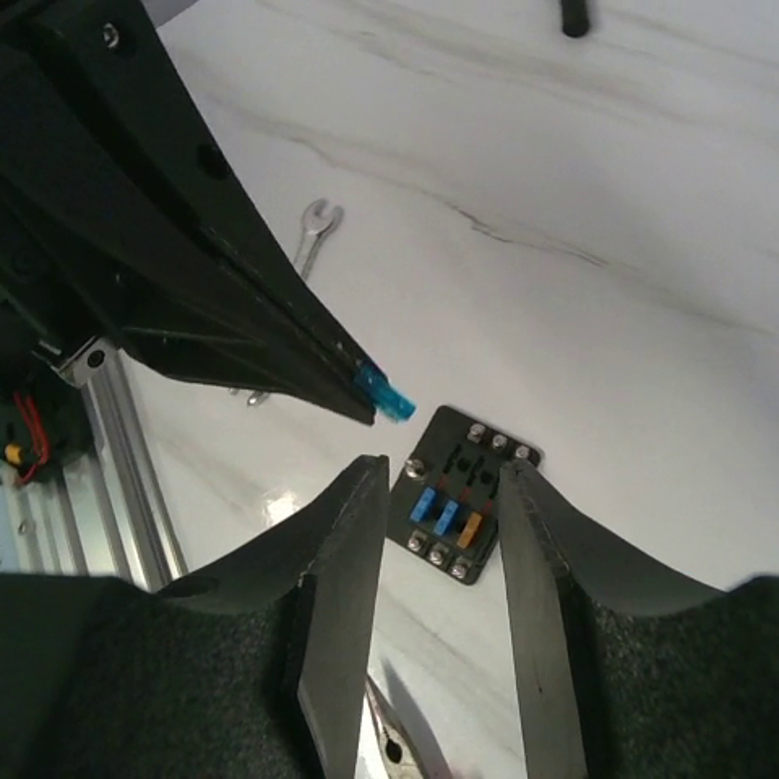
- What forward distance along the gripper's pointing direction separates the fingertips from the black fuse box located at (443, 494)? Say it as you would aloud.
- ninety-nine millimetres
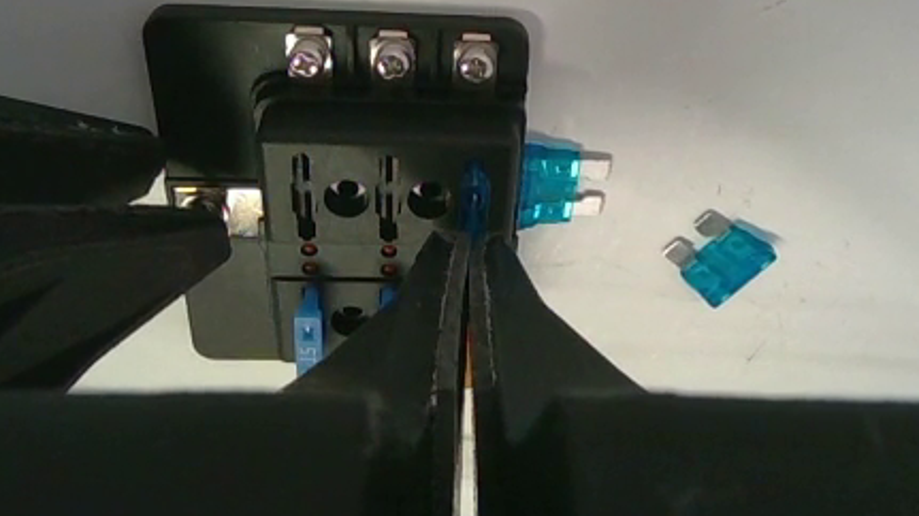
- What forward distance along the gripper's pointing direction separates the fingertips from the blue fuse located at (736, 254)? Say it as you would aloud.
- eighteen millimetres
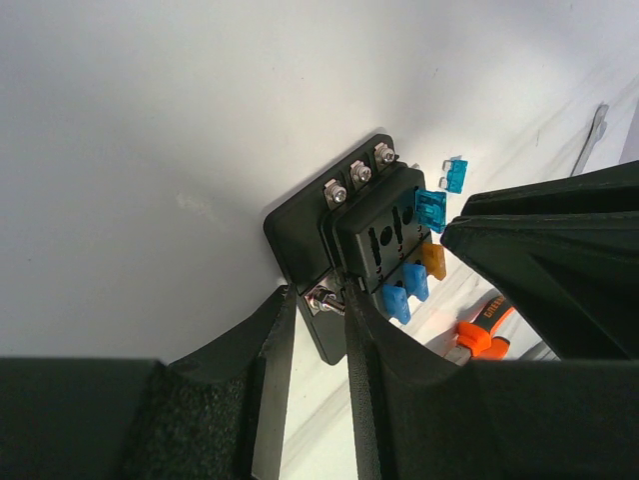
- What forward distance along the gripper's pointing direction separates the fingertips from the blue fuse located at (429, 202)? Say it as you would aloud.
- thirty-one millimetres
